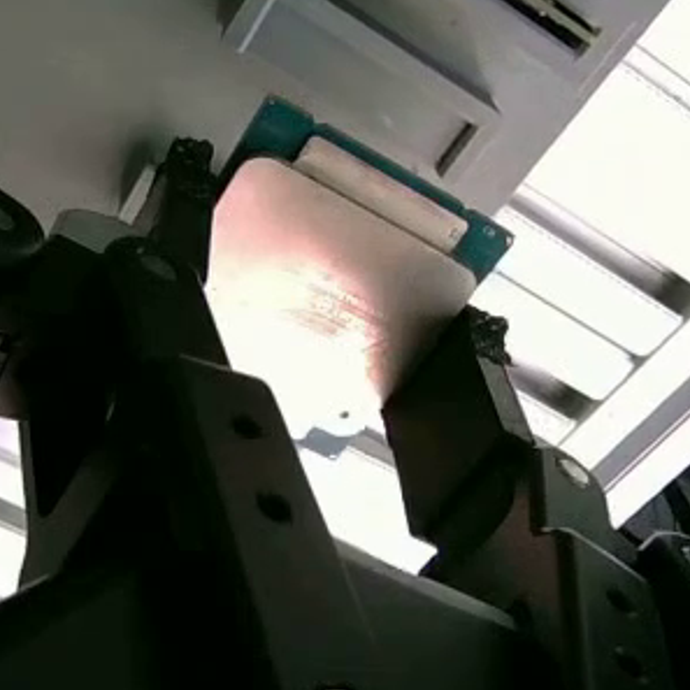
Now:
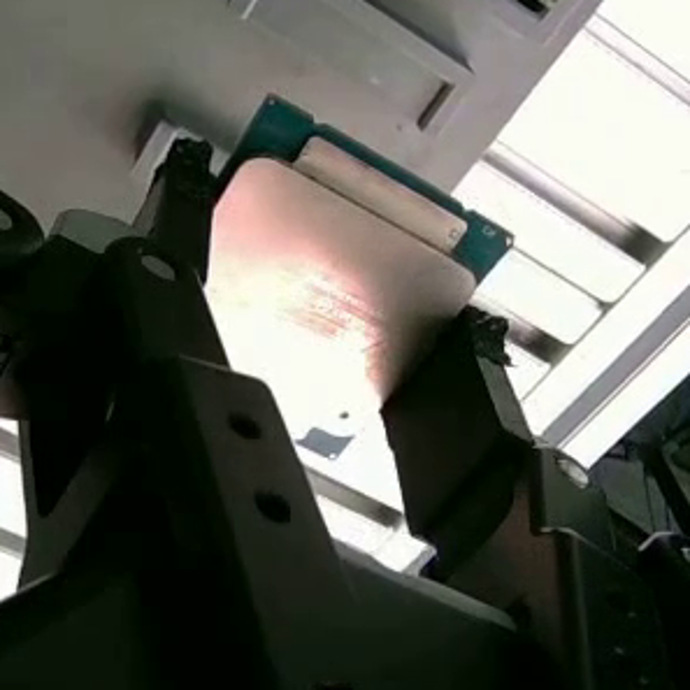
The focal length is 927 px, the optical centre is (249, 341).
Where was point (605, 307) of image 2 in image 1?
[637, 361]
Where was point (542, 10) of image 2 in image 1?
[580, 46]
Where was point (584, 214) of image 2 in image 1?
[617, 261]
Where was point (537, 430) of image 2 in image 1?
hidden
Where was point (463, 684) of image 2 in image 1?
on the gripper
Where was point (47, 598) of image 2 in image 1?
on the gripper
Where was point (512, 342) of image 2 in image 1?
[534, 397]
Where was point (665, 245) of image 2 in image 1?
out of view
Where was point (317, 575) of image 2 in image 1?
on the gripper
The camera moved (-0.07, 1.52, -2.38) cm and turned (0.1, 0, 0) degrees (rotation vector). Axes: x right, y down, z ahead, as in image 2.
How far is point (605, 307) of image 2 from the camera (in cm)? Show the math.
Same point in image 1: (637, 361)
Lens distortion: small
Corrected for the turn = (637, 361) rotated by (-0.1, 0, 0) degrees = (637, 363)
Shift in y = 363 - 307 = 56 px
Pixels from centre = 363 - 341 = 22 px
Depth = (focal length × move down - pixels from centre × move ahead) / shift = (927 × 1.52 - 22 × (-2.38)) / 56 = (1409.04 - (-52.36)) / 56 = 1461.4 / 56 = 26.1 cm
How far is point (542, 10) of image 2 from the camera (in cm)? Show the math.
Same point in image 1: (580, 46)
Lens distortion: small
Corrected for the turn = (580, 46) rotated by (-0.1, 0, 0) degrees = (580, 48)
Shift in x = 580 - 542 = 38 px
Pixels from centre = 580 - 249 = 331 px
Depth = (focal length × move right - pixels from centre × move ahead) / shift = (927 × (-0.07) - 331 × (-2.38)) / 38 = (-64.89 - (-787.78)) / 38 = 722.89 / 38 = 19.0 cm
